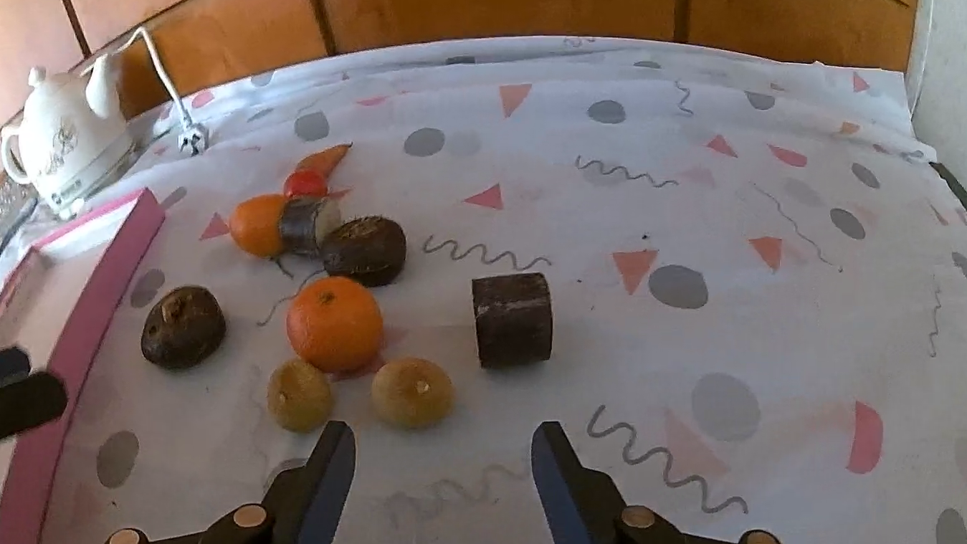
A list of the two items meant to run from left to right was accidentally written right to left. Which item heads that mistaken list, the dark cut cylinder at (512, 321) or the dark round fruit at (183, 327)?
A. the dark round fruit
B. the dark cut cylinder
-> B.
If a waterline drawn on the image rose steadily from its bottom edge, which of the dark round fruit at (183, 327) or the small red fruit at (306, 183) would it reach first?
A. the small red fruit
B. the dark round fruit
-> B.
Should I advise someone starting from the dark round fruit at (183, 327) to search to the right in the image for the dark cut cylinder at (512, 321)?
A. yes
B. no
-> A.
If the photo were read like a map with north at the top, which of the dark cut cylinder at (512, 321) or the small red fruit at (306, 183) would be further south?
A. the dark cut cylinder
B. the small red fruit
-> A.
